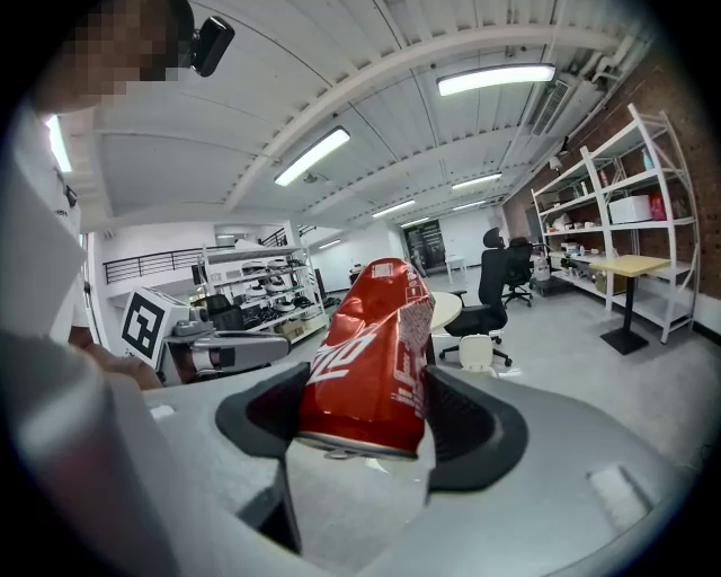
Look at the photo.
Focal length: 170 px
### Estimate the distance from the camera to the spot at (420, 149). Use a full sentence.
In this image, the depth of the spot at (420, 149) is roughly 7.4 ft.

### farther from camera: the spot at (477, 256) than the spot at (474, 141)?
Yes.

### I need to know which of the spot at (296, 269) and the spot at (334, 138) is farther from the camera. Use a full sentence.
In this photo, of the spot at (296, 269) and the spot at (334, 138), the more distant one is the spot at (296, 269).

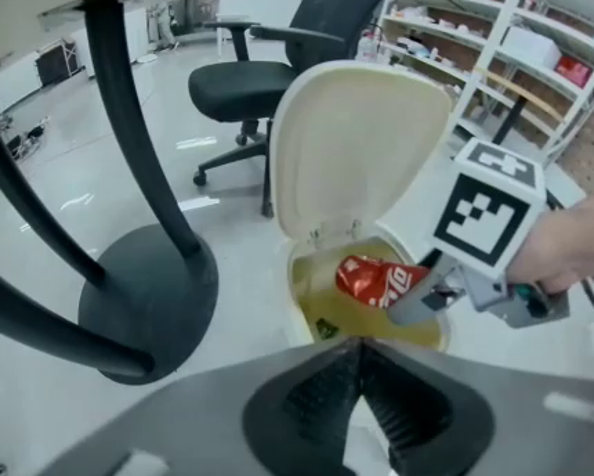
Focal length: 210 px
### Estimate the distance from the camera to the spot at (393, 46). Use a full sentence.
In this image, the depth of the spot at (393, 46) is roughly 6.5 ft.

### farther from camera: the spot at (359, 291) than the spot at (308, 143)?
Yes.

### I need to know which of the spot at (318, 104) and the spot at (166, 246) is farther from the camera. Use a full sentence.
In this photo, of the spot at (318, 104) and the spot at (166, 246), the more distant one is the spot at (166, 246).

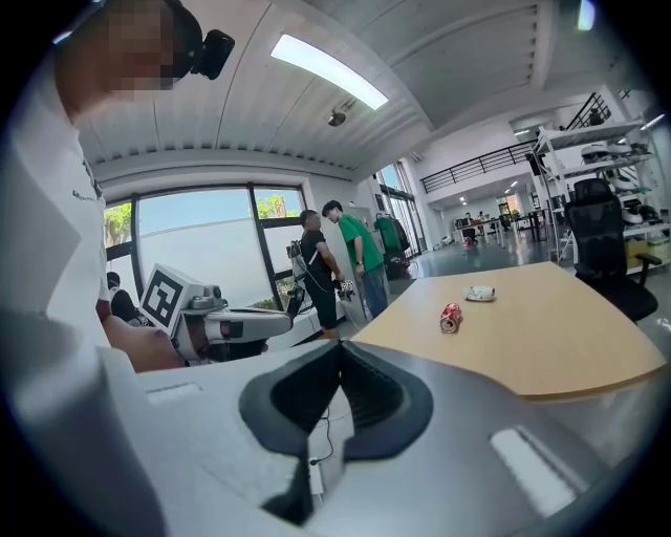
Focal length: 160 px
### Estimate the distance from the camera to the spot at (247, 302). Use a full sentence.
In this image, the depth of the spot at (247, 302) is roughly 6.3 ft.

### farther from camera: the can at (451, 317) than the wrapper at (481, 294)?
No.

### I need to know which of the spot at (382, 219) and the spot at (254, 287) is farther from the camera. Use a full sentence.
In this photo, of the spot at (382, 219) and the spot at (254, 287), the more distant one is the spot at (382, 219).

